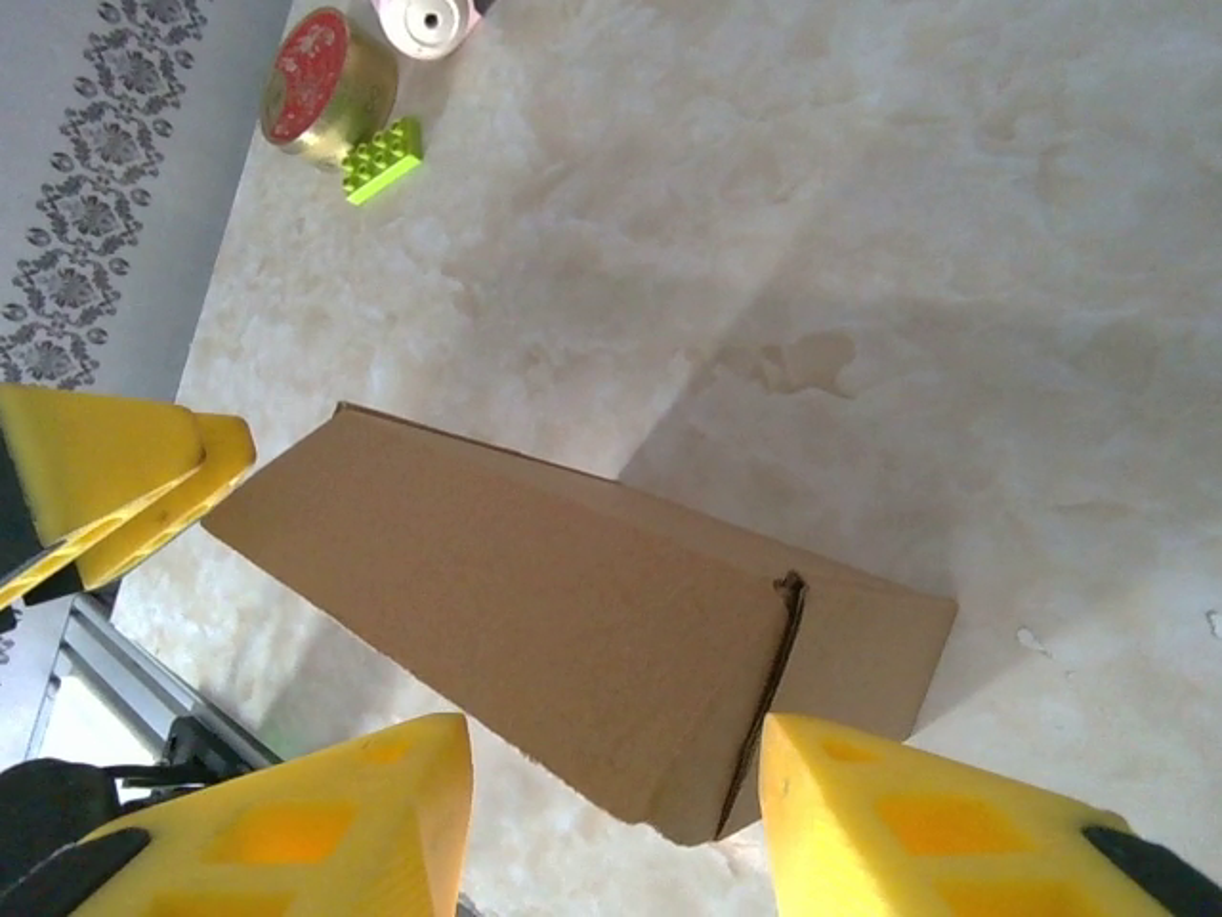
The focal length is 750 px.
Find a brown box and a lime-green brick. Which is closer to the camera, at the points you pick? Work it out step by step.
Brown box: at (621, 631), depth ~ 14.6 cm
Lime-green brick: at (375, 163), depth ~ 47.6 cm
Depths: 14.6 < 47.6
Closer: brown box
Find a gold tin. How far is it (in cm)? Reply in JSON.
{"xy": [333, 81], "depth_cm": 47.6}
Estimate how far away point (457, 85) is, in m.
0.466
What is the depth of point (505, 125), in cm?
43.4
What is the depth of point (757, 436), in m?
0.311
